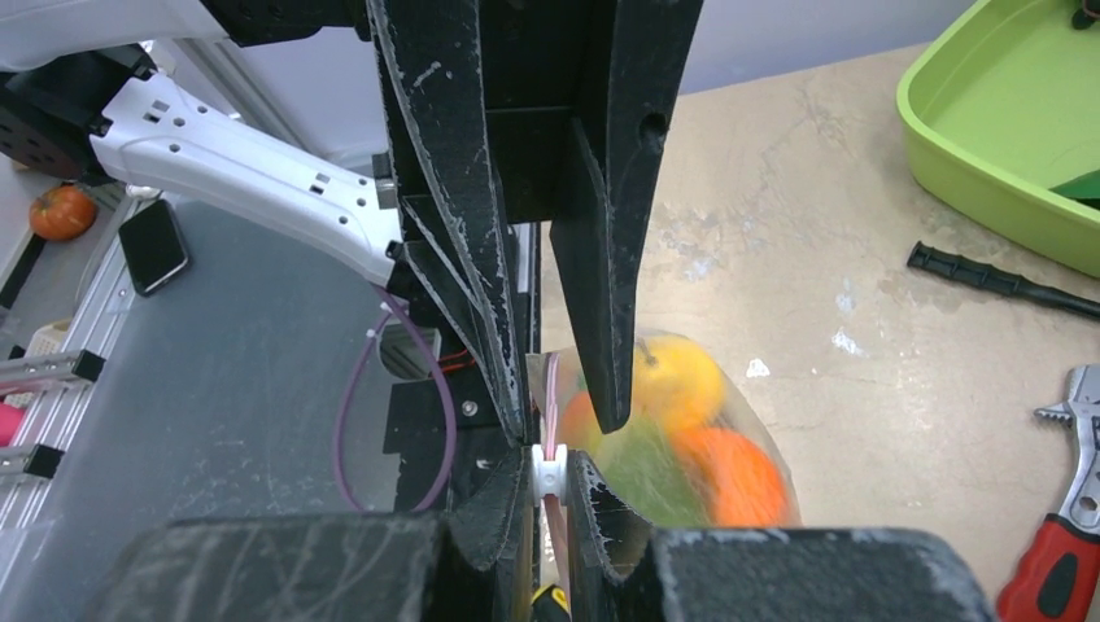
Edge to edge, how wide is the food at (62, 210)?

3.2 inches

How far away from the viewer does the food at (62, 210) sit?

30.5 inches

